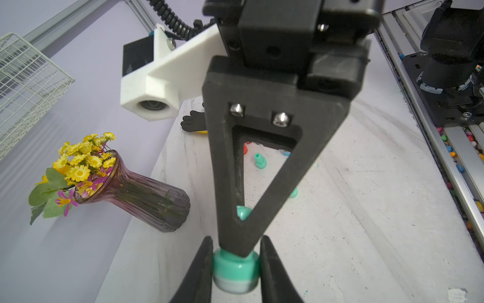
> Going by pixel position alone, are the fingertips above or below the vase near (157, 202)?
below
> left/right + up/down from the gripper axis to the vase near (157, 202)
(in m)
left 0.177 m, down 0.177 m
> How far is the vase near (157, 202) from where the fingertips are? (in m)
0.334 m
